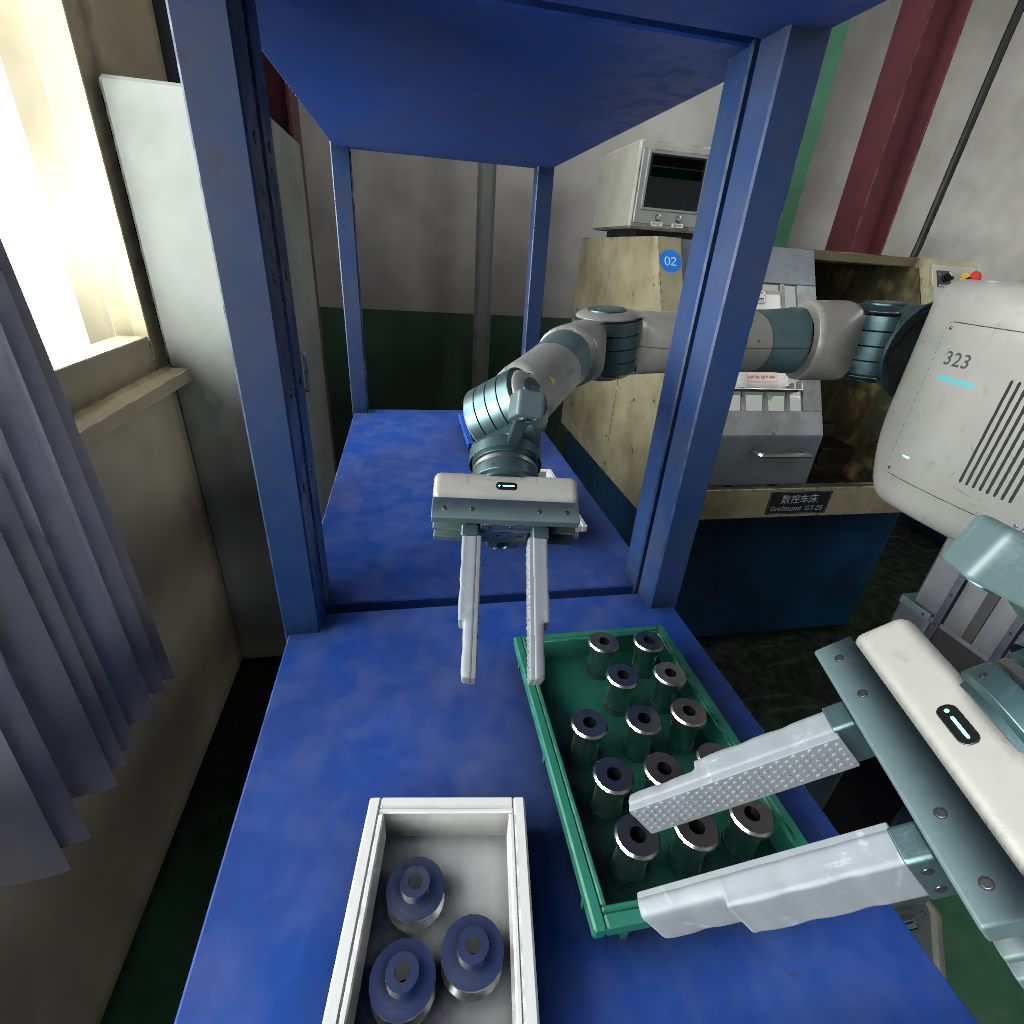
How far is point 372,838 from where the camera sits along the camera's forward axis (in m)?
0.361

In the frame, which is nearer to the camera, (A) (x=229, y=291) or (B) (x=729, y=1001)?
(B) (x=729, y=1001)

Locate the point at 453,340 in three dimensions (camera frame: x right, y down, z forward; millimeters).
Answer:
(-336, -985, 2878)

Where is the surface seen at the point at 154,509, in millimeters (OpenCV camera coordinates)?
(-919, -6, 1288)

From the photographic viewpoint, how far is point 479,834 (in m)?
0.395

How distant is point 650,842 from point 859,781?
36.54 inches

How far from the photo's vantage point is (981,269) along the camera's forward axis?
3284 millimetres

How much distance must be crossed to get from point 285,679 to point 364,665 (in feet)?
0.263

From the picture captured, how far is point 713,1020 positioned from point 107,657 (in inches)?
33.51

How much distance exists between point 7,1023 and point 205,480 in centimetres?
119.2

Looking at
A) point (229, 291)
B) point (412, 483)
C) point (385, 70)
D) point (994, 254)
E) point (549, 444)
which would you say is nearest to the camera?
point (229, 291)

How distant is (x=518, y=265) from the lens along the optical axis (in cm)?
276.0

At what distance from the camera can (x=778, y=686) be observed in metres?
1.949

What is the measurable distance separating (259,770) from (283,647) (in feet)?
5.330

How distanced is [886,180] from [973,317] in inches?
108.87

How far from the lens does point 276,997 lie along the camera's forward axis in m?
0.308

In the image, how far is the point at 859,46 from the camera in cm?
257.6

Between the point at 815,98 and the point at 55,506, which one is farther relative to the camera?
the point at 815,98

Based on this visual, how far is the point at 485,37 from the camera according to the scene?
1.542 ft

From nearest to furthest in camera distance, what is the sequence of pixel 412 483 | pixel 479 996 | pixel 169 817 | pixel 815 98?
pixel 479 996
pixel 412 483
pixel 169 817
pixel 815 98

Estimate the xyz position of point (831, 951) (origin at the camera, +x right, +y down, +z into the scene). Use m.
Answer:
(0.221, 0.305, 0.347)

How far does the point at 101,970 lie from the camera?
1.023 m

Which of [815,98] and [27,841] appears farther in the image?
[815,98]
